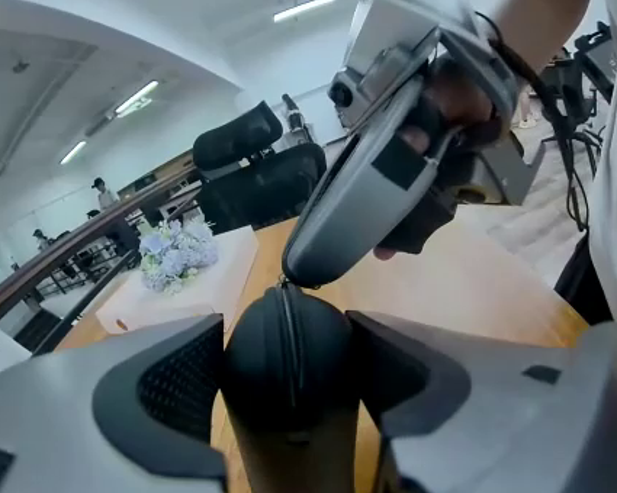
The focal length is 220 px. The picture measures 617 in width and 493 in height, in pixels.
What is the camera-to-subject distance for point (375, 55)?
0.312ft

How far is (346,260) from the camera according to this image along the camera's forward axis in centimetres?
9.4

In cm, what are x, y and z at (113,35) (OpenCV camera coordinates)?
(-132.7, -140.7, 72.3)

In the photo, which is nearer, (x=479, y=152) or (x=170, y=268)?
(x=479, y=152)

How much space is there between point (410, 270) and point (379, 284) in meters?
0.048

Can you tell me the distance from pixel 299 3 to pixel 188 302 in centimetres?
506.6

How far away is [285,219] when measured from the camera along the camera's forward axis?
76.8 cm

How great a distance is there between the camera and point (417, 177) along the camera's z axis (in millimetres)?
83

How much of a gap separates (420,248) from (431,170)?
0.077 meters

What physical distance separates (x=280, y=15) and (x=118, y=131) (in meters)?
4.372

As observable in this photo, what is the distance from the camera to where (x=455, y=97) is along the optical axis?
0.082m

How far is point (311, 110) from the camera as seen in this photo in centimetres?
395.2

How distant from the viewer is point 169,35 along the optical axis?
1361 millimetres

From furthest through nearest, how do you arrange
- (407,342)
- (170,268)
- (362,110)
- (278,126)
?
1. (278,126)
2. (170,268)
3. (362,110)
4. (407,342)

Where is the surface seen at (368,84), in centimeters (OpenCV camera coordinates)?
(3.7, -9.2, 10.5)

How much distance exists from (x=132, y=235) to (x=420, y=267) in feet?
3.761

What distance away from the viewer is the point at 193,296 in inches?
11.98

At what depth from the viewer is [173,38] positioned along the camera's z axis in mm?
1443

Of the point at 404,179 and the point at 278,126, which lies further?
the point at 278,126

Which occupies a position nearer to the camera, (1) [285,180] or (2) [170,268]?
(2) [170,268]

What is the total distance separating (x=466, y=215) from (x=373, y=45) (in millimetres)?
351

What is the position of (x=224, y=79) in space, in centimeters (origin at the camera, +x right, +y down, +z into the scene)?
(-138.0, -278.5, 284.1)

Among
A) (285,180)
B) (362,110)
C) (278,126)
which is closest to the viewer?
(362,110)
